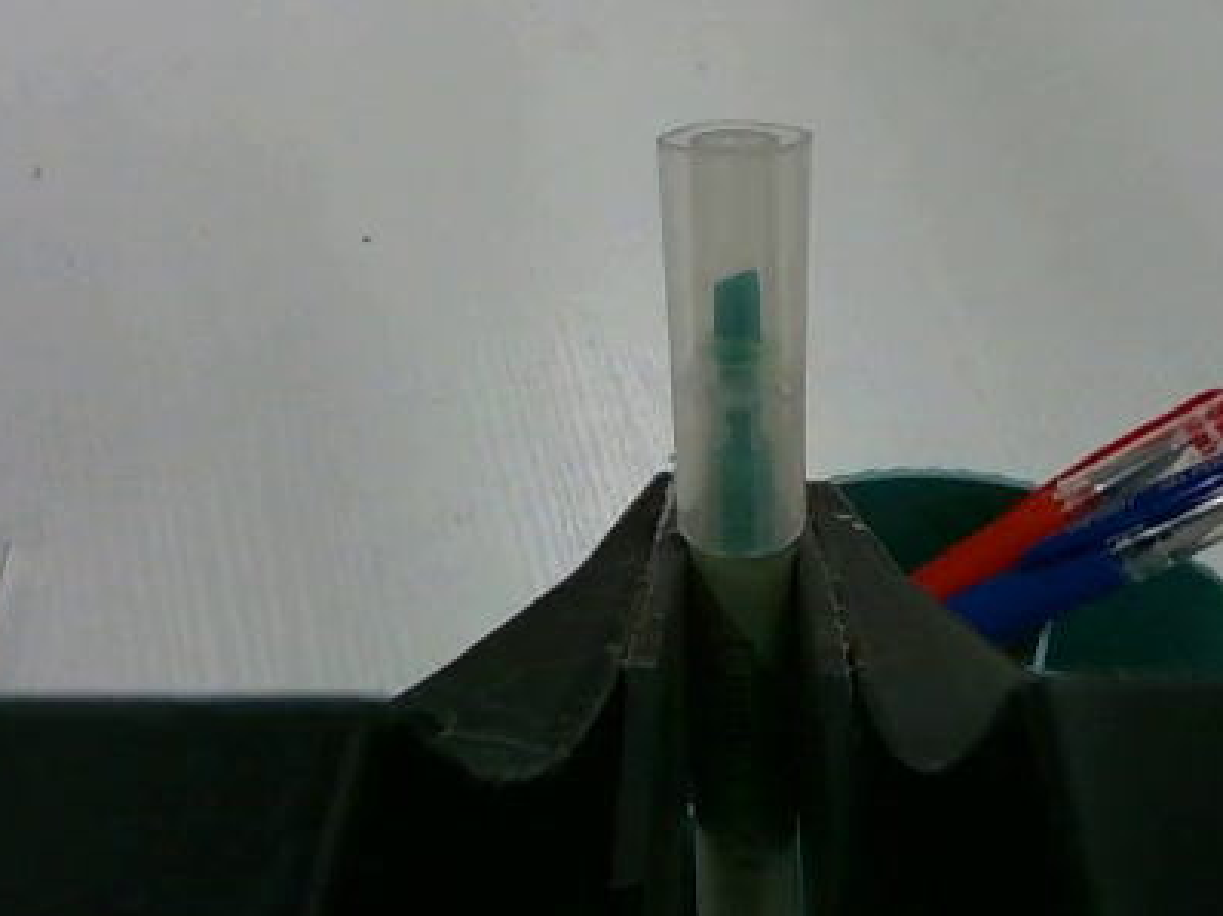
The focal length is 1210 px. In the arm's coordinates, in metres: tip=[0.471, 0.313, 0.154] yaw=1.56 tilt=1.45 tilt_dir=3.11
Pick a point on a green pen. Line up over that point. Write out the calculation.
Green pen: pixel (737, 341)
Where the gripper would land: (643, 793)
Gap right in the image: about -0.008 m, after correcting for the viewing angle (in raw pixels, the point is right of the landing spot)
Gap up in the image: about -0.008 m, after correcting for the viewing angle (in raw pixels, the point is above the landing spot)
Image right, in the arm's axes = (cos(yaw), sin(yaw)) = (cos(1.56), sin(1.56)) = (0.011, 1.000)
Image up, in the arm's axes = (-sin(yaw), cos(yaw)) = (-1.000, 0.011)
Move = gap right * image right + gap up * image up = -0.008 * (0.011, 1.000) + (-0.008) * (-1.000, 0.011) = (0.008, -0.008) m
Target = tip + move = (0.471, 0.313) + (0.008, -0.008) = (0.479, 0.305) m
Distance to move = sqrt(0.008^2 + (-0.008)^2) = 0.011 m
Lined up before moving (within 0.02 m)? 0.011 < 0.02, so yes
